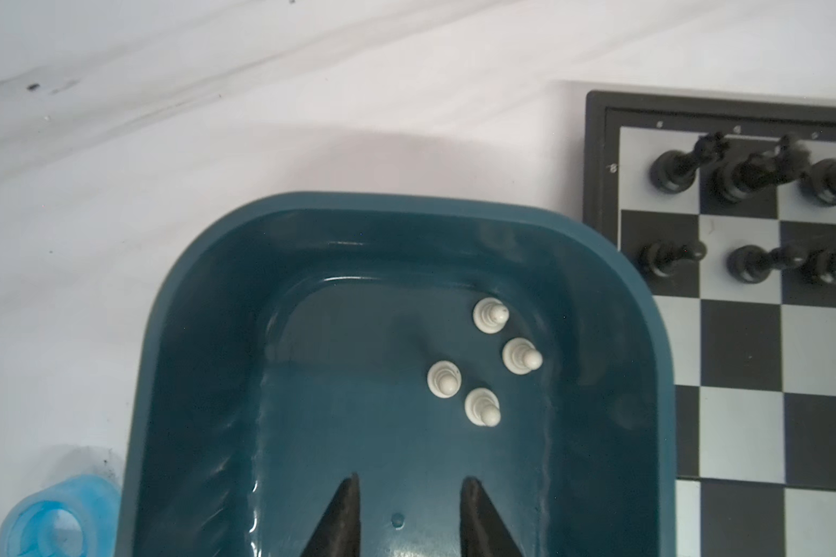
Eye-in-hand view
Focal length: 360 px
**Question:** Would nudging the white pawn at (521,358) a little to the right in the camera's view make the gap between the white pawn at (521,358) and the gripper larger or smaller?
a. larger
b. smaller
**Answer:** a

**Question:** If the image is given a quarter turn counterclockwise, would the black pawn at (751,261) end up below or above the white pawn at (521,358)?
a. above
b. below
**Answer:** a

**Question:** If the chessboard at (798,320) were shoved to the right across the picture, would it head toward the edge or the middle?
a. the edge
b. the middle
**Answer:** a

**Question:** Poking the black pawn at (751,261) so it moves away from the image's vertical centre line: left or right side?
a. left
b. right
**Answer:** a

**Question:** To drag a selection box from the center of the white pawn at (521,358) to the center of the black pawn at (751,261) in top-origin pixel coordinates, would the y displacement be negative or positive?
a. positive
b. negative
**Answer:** b

